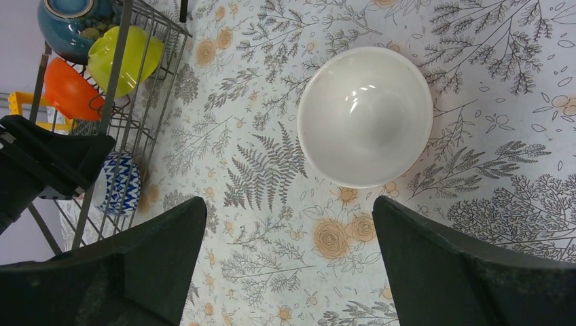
Between the spot at column 83, row 259 and the spot at column 398, row 173, the object deeper in the scene is the spot at column 398, row 173.
Looking at the spot at column 157, row 252 and the spot at column 260, row 49, the camera sits closer to the spot at column 157, row 252.
The estimated depth of the spot at column 541, row 187 from the camera is 22.4 centimetres.
The estimated depth of the spot at column 292, row 53 from the camera is 34.5 centimetres.
